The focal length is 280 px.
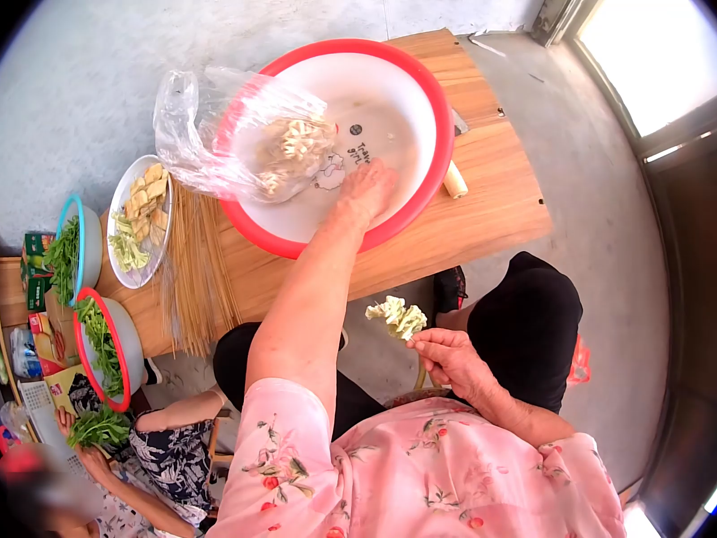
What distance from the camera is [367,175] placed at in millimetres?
362

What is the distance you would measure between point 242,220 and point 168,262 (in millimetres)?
315

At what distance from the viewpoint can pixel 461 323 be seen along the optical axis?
0.528 m

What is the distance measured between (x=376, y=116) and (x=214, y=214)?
37.8 centimetres

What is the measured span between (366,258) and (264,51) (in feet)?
2.184

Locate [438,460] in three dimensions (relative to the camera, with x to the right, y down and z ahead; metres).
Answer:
(0.087, 0.214, 0.243)

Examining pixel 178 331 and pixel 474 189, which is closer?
pixel 474 189

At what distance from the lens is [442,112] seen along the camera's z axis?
0.319 m

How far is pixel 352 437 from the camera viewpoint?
1.167 ft

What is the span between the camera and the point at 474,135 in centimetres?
41.6

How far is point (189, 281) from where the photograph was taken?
0.520m

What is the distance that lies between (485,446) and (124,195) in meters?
1.018

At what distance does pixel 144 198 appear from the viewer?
46.3 cm

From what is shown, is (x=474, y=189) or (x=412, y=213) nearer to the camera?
(x=412, y=213)

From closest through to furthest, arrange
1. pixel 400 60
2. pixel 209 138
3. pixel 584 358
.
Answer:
1. pixel 400 60
2. pixel 209 138
3. pixel 584 358

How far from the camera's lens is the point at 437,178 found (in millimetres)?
326

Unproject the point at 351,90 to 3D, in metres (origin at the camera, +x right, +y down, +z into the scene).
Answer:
(-0.016, -0.329, 0.433)

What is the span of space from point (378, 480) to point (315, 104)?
0.497 m

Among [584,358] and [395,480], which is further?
[584,358]

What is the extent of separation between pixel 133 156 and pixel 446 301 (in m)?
1.200

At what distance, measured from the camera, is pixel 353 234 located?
0.316 meters

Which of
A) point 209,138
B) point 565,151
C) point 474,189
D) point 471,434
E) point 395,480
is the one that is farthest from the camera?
point 565,151

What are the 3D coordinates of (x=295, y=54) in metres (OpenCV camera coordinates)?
(-0.110, -0.360, 0.351)
